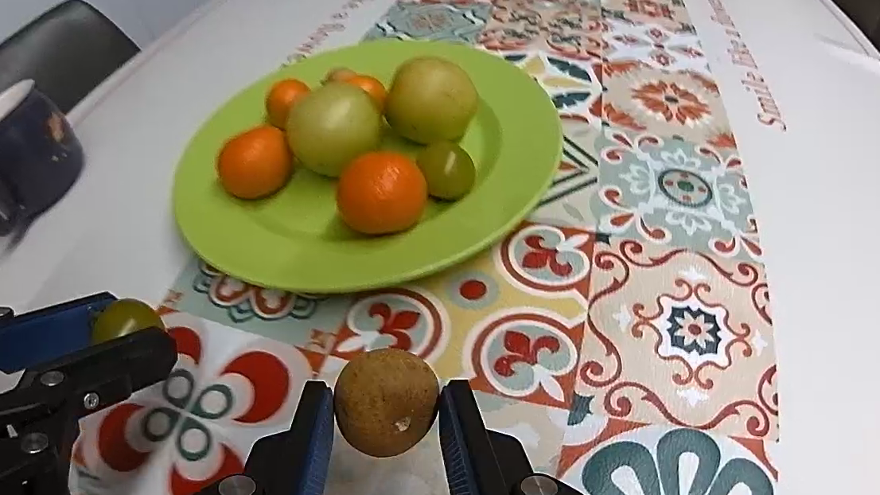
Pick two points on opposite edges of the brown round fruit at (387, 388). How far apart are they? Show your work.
Real size ≈ 2.8 cm
Edge pixels: (377, 458), (394, 348)
Apparent size = √((394 − 377)² + (458 − 348)²) = 111 px
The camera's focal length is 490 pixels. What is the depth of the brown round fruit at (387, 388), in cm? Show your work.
Depth = focal length × real size / apparent size = 490 × 2.8 / 111 = 12.4 cm
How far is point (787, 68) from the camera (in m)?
0.30
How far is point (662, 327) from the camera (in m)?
0.18
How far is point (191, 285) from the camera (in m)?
0.24
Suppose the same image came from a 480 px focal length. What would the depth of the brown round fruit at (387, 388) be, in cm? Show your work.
Depth = focal length × real size / apparent size = 480 × 2.8 / 111 = 12.1 cm
